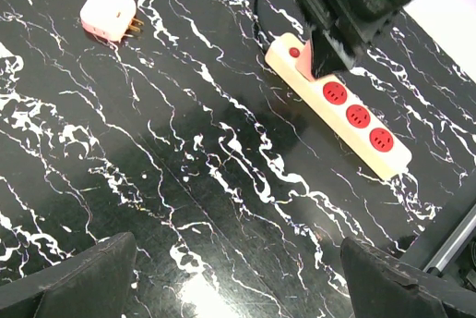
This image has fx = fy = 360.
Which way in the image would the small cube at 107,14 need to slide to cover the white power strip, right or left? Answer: right
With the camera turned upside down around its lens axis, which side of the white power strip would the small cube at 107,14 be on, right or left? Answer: right
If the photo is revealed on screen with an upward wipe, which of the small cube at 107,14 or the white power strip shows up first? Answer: the white power strip
